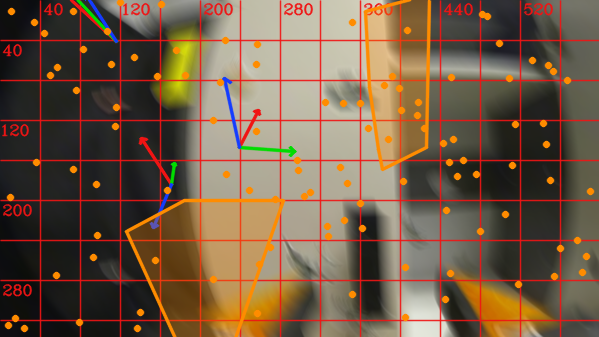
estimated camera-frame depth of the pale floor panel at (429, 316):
355 mm
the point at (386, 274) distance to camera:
249 mm
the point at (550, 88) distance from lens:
215 mm
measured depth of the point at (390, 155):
251 mm
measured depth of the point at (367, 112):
258 mm
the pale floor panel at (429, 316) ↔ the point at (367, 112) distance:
421 mm
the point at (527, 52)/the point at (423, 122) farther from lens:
the point at (423, 122)
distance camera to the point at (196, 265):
320 mm
